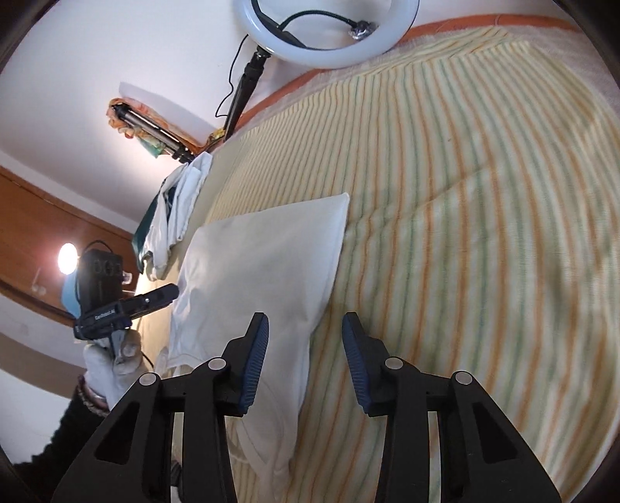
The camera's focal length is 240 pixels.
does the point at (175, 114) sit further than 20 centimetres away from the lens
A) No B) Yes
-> B
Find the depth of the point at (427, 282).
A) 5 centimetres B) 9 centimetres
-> B
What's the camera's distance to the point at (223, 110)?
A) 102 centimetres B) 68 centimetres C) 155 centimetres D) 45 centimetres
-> D
